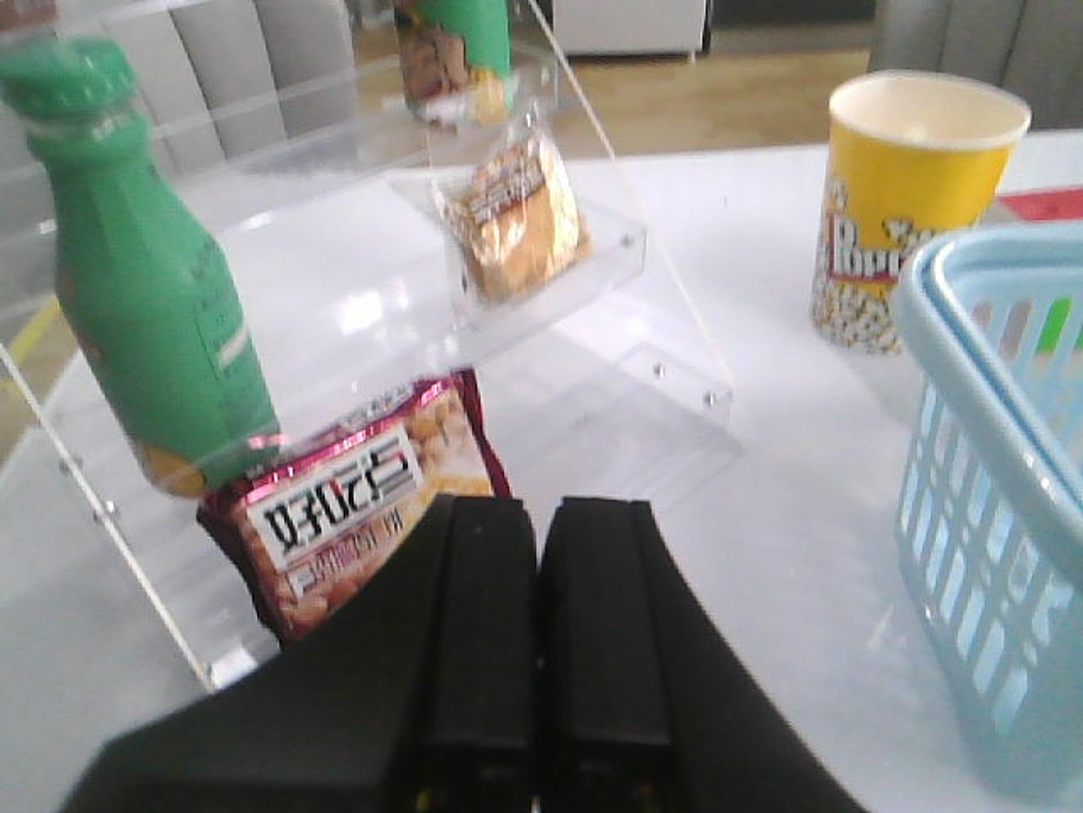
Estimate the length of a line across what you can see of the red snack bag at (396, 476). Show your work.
Real span: about 13.2 cm
Edges: (242, 573), (480, 425)
Apparent span = sqrt((480 - 242)^2 + (573 - 425)^2) = 280 px
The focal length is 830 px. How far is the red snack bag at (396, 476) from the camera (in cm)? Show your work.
Distance = focal length * real span / apparent span = 830 * 13.2 / 280 = 39.1 cm
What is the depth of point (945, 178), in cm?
50.5
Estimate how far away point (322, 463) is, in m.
0.37
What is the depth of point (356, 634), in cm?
8.2
